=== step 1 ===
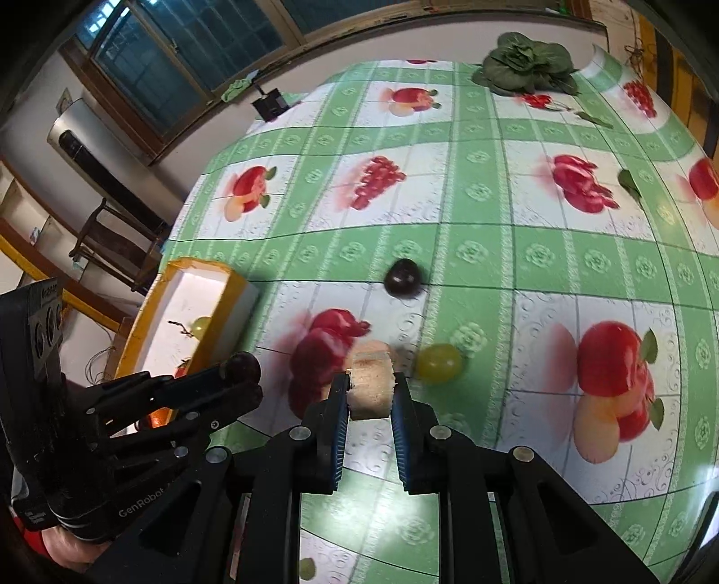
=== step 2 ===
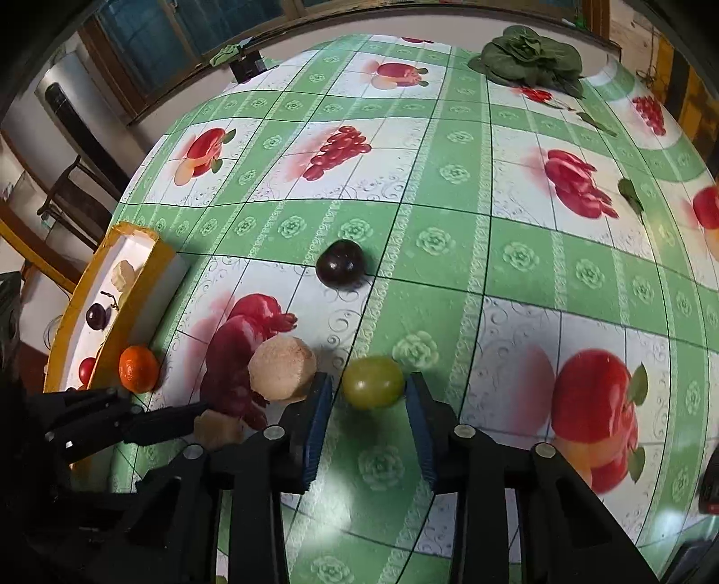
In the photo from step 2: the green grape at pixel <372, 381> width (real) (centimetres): 2.8
